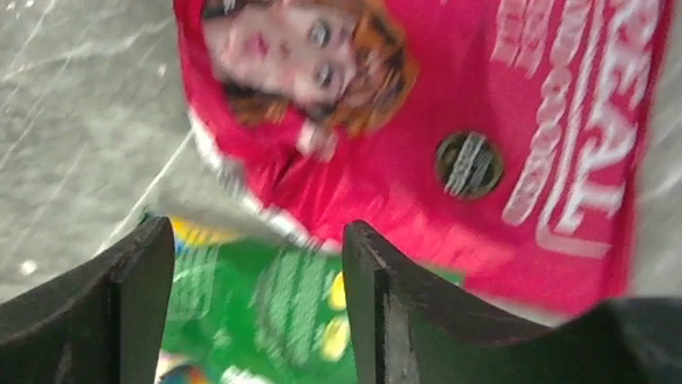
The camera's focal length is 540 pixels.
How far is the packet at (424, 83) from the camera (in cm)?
25.5
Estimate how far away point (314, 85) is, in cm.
26.7
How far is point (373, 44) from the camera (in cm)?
24.3
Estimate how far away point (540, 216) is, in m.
0.242
